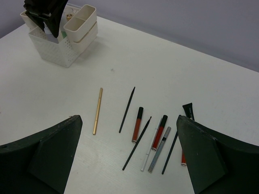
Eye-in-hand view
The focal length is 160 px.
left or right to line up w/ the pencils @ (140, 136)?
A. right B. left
A
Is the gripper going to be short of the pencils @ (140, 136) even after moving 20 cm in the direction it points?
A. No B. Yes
A
